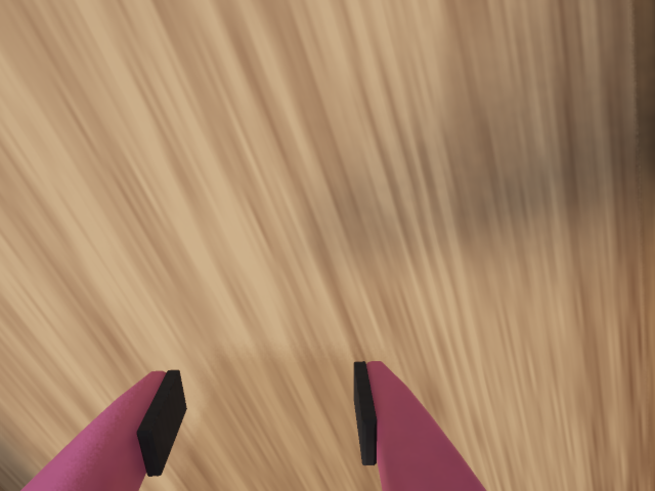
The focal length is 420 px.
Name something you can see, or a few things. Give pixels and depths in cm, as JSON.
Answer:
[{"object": "tray", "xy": [332, 231], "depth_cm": 10.8}]

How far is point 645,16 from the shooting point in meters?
0.091

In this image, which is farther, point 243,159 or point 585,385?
point 585,385

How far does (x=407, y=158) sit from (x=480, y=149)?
18mm

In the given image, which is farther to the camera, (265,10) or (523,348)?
(523,348)

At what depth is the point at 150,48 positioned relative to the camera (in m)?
0.089

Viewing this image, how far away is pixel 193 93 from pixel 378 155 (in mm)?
45

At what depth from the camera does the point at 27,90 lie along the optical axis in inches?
3.58

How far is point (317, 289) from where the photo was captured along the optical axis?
0.375 ft

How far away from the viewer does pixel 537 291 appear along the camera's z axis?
11.8 centimetres

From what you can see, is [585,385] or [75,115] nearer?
[75,115]

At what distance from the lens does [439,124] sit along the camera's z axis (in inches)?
3.86

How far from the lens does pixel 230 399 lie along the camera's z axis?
128mm

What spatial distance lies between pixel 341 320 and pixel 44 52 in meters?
0.095

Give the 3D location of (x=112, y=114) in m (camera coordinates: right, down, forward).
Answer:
(-0.049, -0.030, 0.094)

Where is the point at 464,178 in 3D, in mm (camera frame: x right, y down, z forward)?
(34, -17, 104)

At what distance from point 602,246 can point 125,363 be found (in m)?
0.138

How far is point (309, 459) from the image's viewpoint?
5.53 inches
